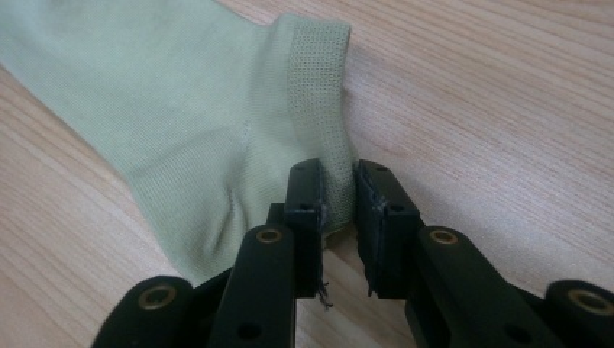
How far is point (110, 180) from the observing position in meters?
0.12

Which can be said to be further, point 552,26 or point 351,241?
point 552,26

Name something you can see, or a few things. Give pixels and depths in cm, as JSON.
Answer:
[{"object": "ribbed cuff", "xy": [319, 93], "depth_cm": 9.3}]

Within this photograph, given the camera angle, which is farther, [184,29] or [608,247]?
[184,29]

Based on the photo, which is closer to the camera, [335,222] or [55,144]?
[335,222]

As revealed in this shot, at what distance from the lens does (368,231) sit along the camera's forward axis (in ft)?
0.27

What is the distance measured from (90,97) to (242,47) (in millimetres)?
68

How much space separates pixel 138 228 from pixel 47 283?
0.04m

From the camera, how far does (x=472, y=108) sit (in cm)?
11.8

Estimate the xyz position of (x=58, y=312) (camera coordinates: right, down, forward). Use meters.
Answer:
(-0.091, 0.051, 0.115)

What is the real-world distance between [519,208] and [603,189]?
0.03 metres

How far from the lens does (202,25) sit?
13.4 cm

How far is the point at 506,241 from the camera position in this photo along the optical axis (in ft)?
0.35

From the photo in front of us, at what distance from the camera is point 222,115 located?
0.358 ft

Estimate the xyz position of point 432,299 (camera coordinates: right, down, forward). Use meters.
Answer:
(0.026, 0.026, 0.065)

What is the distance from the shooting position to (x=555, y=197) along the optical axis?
0.356 feet

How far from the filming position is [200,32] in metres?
0.13

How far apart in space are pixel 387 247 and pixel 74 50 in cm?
15.4
